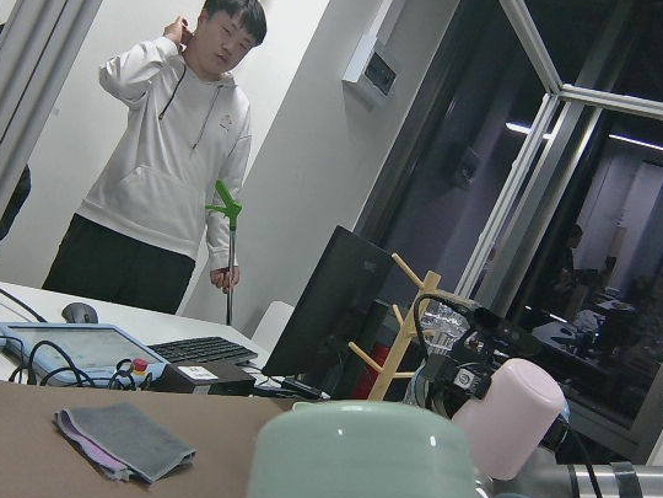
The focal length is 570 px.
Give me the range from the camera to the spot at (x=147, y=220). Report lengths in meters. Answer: 1.666
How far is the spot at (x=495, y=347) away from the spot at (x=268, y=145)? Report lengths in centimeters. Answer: 190.0
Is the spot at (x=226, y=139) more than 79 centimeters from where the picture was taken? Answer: yes
